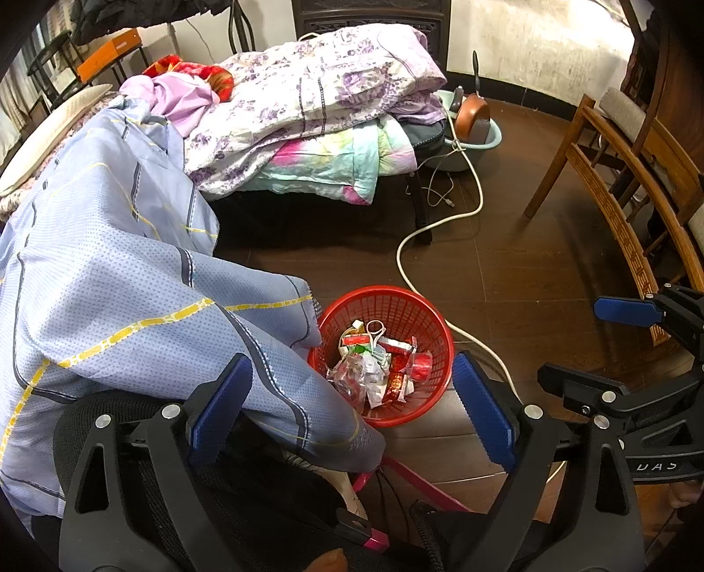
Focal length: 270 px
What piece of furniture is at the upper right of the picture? A wooden chair
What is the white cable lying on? The dark brown floor
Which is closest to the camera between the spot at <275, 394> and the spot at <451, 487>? The spot at <275, 394>.
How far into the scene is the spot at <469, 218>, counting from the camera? 700 mm.
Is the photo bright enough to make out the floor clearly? Yes, it's well lit
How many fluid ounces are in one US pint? 16 fluid ounces
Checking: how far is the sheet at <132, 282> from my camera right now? 93 mm.
